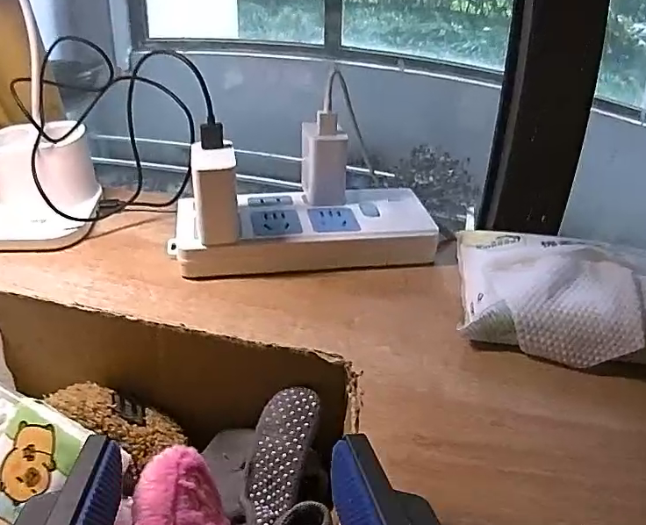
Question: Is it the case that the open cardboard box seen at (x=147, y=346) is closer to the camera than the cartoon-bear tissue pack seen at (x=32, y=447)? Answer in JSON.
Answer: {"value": false}

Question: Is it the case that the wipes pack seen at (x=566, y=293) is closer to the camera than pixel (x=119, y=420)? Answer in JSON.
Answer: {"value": false}

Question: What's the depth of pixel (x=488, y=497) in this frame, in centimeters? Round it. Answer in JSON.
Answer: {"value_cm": 24}

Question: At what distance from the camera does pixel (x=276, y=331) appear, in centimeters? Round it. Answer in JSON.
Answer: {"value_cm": 33}

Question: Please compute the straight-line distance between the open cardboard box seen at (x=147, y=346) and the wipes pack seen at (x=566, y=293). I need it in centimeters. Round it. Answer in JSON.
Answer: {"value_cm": 25}

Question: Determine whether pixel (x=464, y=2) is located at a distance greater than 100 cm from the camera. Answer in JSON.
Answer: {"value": false}

